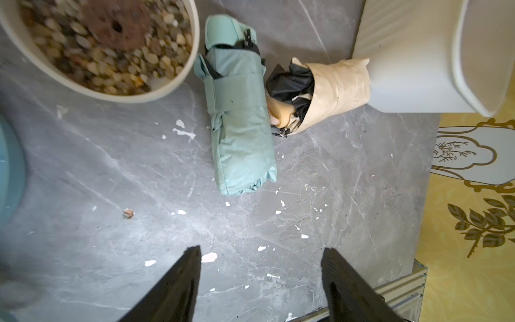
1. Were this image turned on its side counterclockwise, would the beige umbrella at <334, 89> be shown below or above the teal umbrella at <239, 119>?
above
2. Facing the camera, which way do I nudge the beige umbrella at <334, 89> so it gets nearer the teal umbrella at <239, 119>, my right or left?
right
